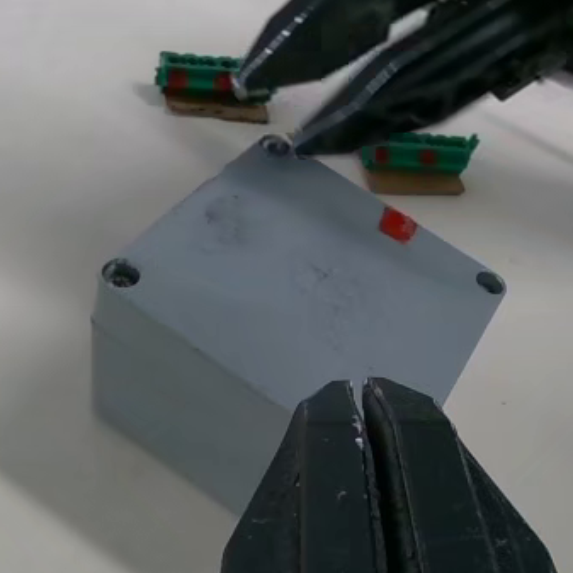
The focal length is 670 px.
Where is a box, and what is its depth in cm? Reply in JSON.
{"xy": [289, 295], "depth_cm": 13.9}
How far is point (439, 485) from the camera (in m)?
0.067
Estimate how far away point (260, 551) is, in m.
0.062
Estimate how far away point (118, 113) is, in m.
0.236
